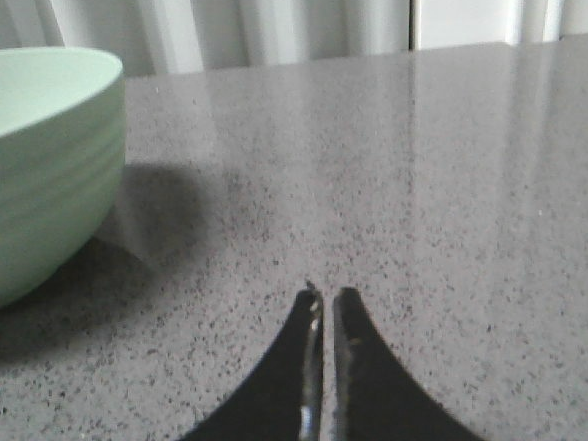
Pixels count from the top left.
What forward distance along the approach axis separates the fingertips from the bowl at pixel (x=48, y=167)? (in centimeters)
About 8.8cm, forward only.
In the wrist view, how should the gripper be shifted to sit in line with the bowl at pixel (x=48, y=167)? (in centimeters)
About 10.7cm left and 1.1cm up.
